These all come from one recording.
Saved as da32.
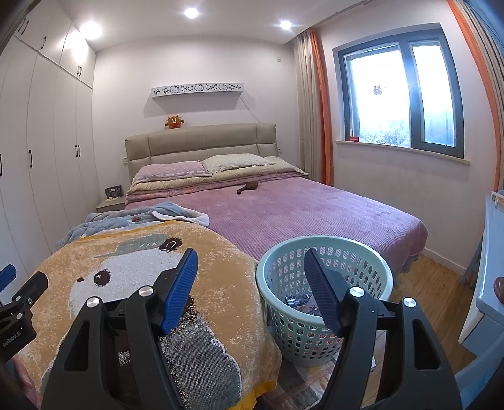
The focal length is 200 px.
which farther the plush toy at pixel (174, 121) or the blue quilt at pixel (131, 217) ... plush toy
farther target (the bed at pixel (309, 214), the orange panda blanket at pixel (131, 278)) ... bed
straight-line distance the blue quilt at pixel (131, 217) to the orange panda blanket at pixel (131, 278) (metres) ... 0.50
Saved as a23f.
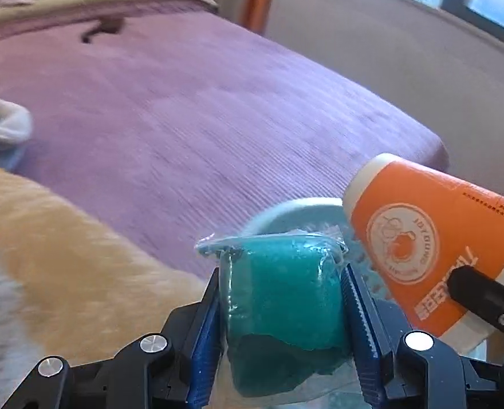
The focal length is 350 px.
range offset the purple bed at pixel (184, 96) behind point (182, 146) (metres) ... 0.16
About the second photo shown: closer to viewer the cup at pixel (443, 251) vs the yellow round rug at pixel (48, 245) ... cup
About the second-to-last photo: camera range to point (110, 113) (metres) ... 1.77
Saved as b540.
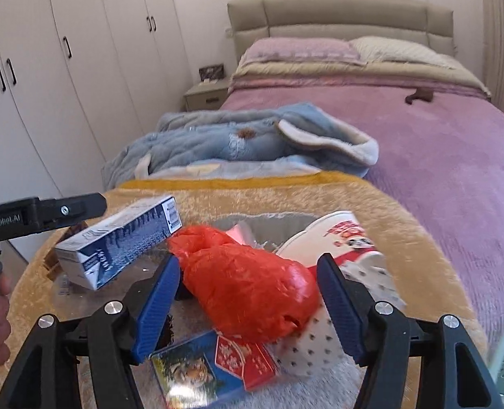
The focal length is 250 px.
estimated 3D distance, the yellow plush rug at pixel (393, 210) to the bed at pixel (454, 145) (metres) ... 0.72
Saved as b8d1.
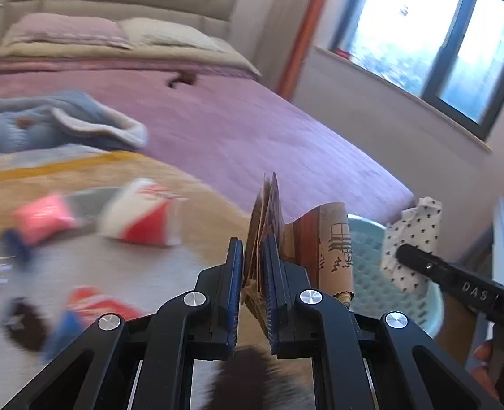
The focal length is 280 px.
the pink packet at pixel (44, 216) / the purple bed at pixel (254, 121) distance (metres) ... 1.05
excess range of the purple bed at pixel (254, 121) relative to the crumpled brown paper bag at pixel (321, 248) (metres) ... 1.03
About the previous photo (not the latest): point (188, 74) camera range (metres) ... 2.02
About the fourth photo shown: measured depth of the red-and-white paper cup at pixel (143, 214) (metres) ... 0.24
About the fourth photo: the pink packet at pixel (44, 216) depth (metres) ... 0.21
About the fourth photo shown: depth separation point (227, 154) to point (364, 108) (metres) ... 1.02
